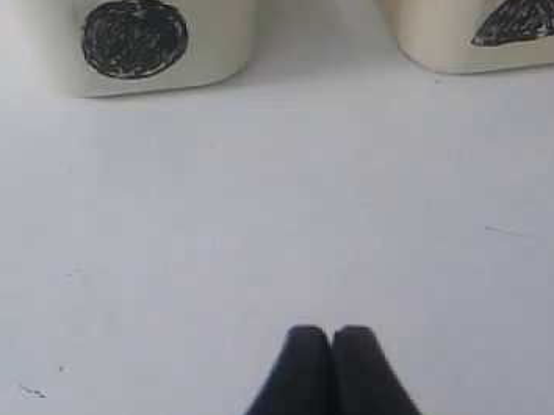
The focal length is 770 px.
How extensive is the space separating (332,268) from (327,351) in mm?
326

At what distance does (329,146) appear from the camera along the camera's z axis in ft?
1.658

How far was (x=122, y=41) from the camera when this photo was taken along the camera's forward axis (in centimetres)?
49.6

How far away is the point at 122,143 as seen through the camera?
1.662 ft

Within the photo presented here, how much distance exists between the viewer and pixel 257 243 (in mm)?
446

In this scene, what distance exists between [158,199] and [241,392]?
143mm

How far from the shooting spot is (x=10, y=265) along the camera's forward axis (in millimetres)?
437

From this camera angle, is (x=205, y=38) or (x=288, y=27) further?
(x=288, y=27)

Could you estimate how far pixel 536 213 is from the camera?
46.3 cm

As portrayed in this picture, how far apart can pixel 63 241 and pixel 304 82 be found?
0.678ft

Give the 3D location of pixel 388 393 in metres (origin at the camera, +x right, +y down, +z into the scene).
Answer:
(0.014, 0.023, 0.095)

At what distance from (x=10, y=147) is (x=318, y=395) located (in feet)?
1.480

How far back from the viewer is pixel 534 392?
378mm

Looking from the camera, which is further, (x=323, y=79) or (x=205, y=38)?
(x=323, y=79)

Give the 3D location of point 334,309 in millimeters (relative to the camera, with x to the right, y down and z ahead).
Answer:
(31, 54, 413)

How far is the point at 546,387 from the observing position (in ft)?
1.248

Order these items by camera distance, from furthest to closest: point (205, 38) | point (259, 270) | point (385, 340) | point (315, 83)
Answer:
1. point (315, 83)
2. point (205, 38)
3. point (259, 270)
4. point (385, 340)

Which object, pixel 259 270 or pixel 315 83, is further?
pixel 315 83

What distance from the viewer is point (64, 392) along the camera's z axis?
381mm

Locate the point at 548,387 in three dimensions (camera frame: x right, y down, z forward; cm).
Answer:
(13.5, 8.9, 38.0)

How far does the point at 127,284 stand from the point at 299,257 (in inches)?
3.76

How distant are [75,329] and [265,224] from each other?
4.74 inches

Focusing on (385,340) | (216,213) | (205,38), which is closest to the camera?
(385,340)
